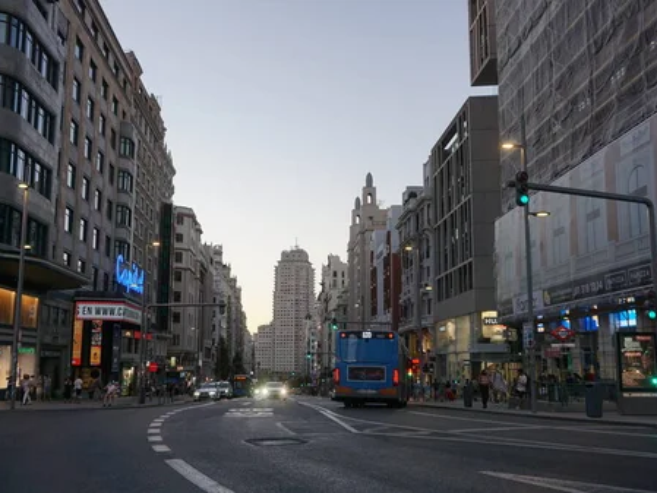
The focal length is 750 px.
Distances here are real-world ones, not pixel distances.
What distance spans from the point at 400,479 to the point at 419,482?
0.35 metres

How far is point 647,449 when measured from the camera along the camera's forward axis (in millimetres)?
12463

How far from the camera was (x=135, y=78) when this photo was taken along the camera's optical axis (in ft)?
252

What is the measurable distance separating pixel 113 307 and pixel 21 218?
14536 millimetres

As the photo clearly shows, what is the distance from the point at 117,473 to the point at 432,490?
4526 millimetres

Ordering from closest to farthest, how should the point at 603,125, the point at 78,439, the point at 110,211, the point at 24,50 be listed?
1. the point at 78,439
2. the point at 603,125
3. the point at 24,50
4. the point at 110,211

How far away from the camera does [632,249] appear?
30.7 metres

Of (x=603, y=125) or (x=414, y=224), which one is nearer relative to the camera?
(x=603, y=125)

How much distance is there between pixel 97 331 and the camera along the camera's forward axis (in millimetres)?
55568

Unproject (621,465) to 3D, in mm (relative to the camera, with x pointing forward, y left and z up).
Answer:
(10168, -3922, -2942)

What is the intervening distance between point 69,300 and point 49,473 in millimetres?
46056

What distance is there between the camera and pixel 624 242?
3154cm

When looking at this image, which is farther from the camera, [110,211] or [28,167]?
[110,211]

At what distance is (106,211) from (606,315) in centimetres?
4160

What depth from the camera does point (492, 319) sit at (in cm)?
5000

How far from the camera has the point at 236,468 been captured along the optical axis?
10.3 metres

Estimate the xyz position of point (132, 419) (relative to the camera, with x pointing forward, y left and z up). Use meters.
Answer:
(24.88, 6.50, -5.72)

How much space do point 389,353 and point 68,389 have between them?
25472 millimetres

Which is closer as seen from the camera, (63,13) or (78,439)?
(78,439)

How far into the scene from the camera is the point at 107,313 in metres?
53.9

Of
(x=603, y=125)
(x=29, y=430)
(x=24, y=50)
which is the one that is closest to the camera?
(x=29, y=430)

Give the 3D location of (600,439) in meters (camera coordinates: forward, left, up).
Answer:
(14.86, -5.33, -3.78)

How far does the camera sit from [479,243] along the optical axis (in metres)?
57.8
